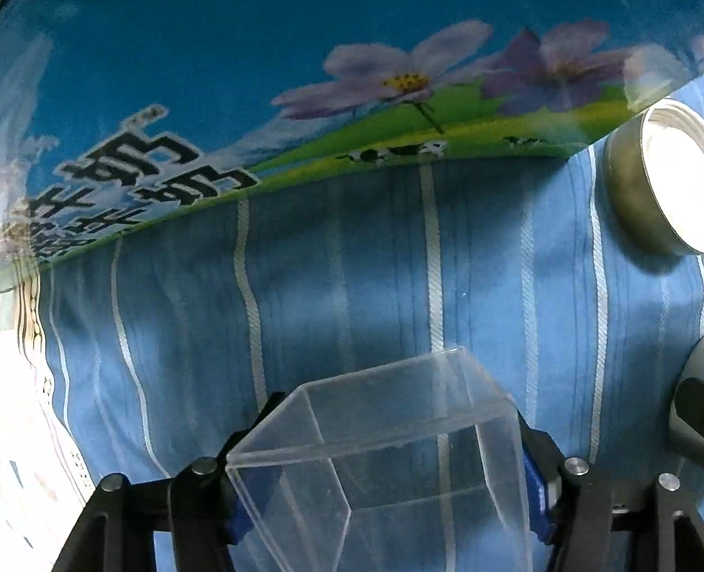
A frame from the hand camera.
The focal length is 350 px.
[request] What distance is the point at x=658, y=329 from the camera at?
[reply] 0.086 m
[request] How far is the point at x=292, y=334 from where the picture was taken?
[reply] 0.104 m
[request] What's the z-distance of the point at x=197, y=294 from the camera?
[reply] 0.109 m
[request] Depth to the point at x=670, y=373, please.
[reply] 0.086 m
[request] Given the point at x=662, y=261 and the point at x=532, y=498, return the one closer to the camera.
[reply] The point at x=532, y=498
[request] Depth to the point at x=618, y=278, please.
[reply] 0.091 m
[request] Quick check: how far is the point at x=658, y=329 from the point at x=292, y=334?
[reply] 0.129 m
